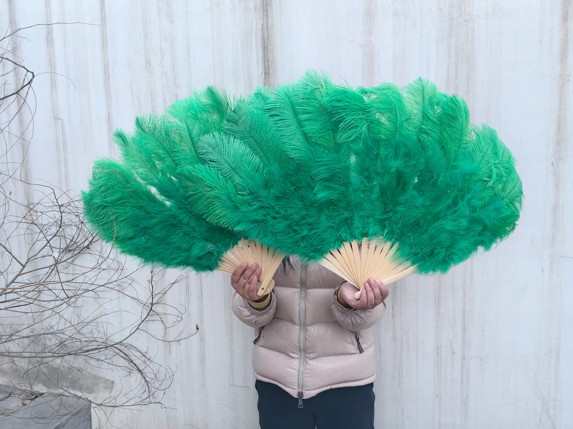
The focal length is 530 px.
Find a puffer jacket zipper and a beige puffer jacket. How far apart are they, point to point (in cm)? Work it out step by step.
Puffer jacket zipper: pixel (302, 333), depth ≈ 211.5 cm
Beige puffer jacket: pixel (311, 334), depth ≈ 211.3 cm
Gap in the image plane ≈ 3.4 cm
Depth gap = 211.5 - 211.3 = 0.2 cm
Distance = √(gap in the image plane² + depth gap²) = √(3.4² + 0.2²) = 3.4 cm
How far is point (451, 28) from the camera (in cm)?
239.6
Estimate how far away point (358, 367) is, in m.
2.151
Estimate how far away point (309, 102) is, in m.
1.814
